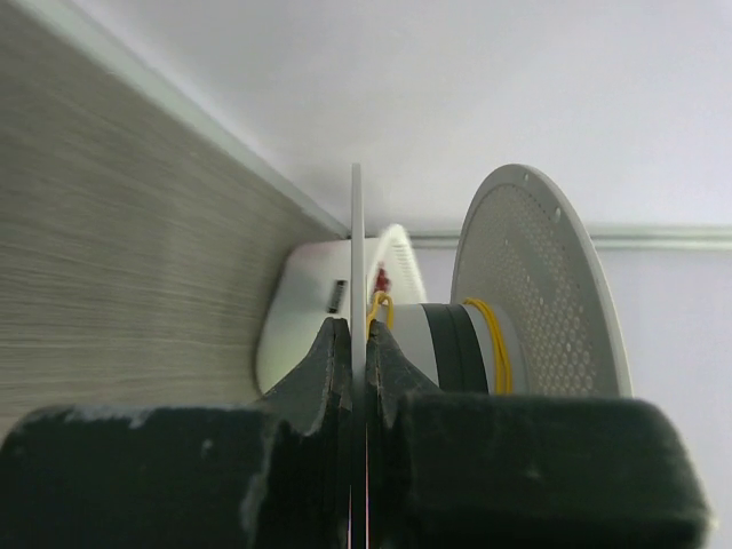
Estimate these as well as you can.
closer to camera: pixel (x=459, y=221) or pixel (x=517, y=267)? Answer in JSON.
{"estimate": "pixel (x=517, y=267)"}

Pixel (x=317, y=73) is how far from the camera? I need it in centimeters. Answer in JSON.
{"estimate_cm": 39.3}

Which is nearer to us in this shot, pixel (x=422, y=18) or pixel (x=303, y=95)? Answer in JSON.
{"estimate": "pixel (x=422, y=18)"}

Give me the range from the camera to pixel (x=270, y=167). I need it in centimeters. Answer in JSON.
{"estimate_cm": 58.6}

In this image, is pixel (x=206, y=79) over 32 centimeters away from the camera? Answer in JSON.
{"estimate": true}

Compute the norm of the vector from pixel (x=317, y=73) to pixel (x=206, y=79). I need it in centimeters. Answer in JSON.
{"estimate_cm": 10.7}

